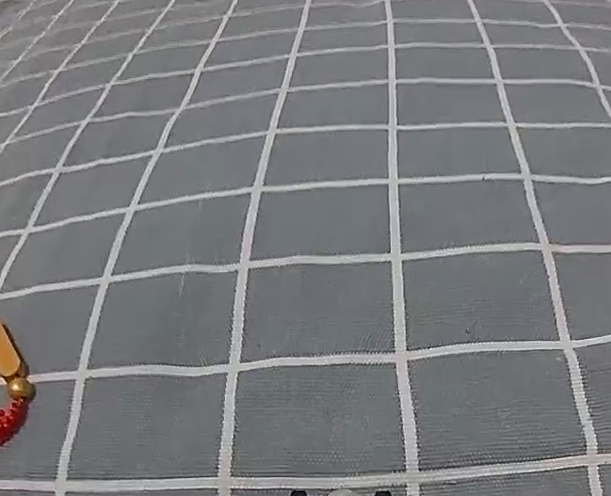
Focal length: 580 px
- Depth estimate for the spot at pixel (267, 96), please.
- 266 mm.
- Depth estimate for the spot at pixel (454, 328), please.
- 166 mm.
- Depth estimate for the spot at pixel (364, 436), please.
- 148 mm.
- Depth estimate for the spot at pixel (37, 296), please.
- 197 mm.
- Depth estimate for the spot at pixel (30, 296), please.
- 197 mm.
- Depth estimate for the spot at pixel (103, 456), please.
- 152 mm.
